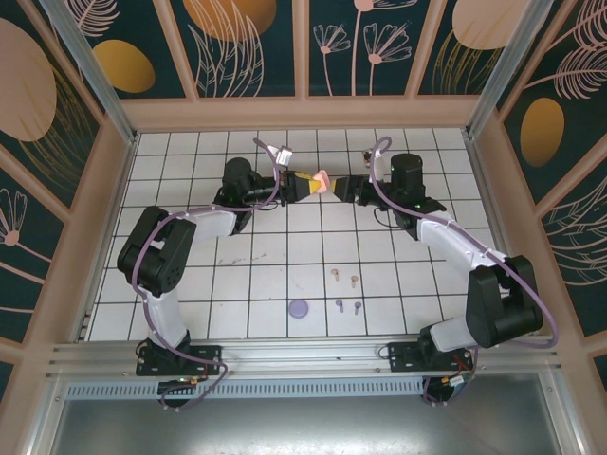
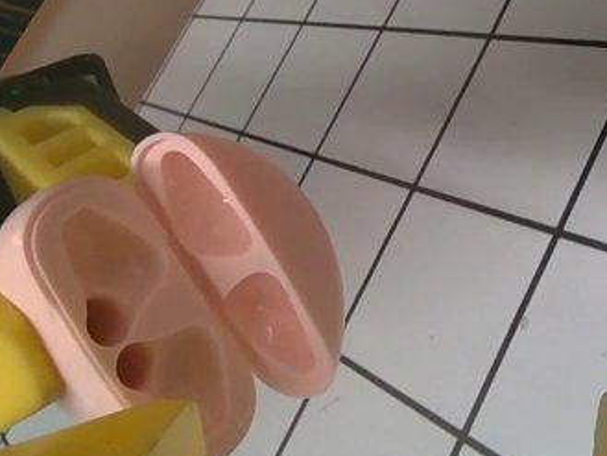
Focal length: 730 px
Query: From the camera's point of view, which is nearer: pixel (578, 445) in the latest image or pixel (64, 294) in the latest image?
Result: pixel (64, 294) in the latest image
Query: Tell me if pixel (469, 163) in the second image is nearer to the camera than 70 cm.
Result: Yes
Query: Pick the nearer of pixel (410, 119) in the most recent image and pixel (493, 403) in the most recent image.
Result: pixel (493, 403) in the most recent image
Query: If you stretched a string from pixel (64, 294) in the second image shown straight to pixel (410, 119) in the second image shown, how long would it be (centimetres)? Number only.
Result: 35
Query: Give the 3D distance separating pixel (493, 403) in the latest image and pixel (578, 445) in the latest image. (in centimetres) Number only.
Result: 4
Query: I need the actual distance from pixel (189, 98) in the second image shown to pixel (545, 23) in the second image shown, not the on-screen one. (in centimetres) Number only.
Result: 36
